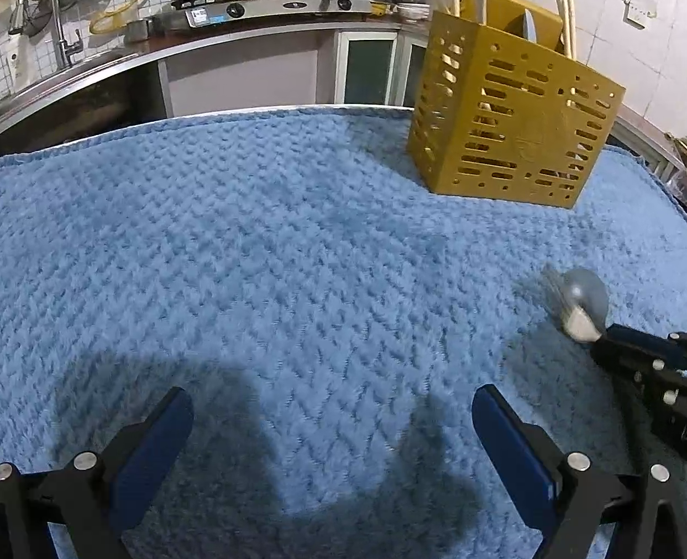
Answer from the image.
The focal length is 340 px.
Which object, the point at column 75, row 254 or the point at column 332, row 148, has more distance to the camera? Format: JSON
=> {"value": "point at column 332, row 148"}
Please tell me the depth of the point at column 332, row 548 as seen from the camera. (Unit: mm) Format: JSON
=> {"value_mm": 96}
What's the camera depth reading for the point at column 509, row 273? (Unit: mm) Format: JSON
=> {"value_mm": 195}
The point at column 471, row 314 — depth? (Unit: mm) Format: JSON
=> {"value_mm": 170}
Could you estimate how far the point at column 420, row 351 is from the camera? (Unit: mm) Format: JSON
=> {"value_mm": 154}
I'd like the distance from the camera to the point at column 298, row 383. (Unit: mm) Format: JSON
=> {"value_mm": 139}
